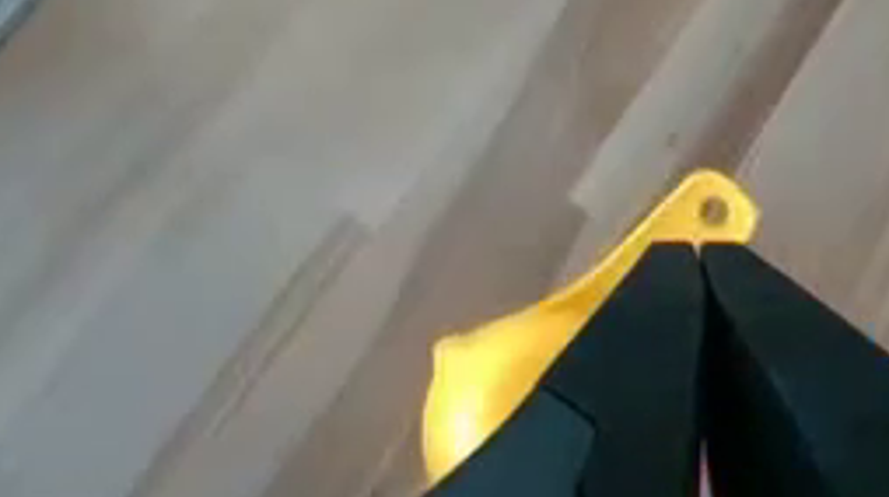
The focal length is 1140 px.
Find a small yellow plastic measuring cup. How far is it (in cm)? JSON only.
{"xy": [491, 365], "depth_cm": 33.1}
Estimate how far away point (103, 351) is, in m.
0.333
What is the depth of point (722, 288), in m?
0.093
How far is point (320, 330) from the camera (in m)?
0.351
